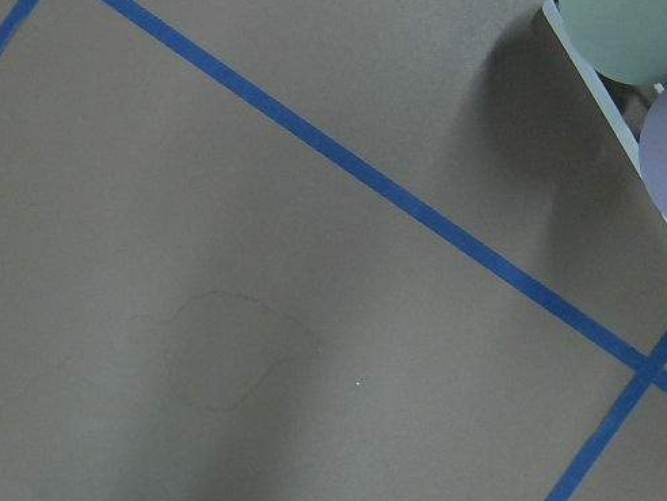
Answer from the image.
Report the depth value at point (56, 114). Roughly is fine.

35cm

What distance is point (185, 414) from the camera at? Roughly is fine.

35cm

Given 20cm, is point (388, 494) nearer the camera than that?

No

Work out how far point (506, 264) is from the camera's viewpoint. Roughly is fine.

34cm

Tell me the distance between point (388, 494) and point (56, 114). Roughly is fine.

28cm

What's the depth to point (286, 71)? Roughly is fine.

34cm

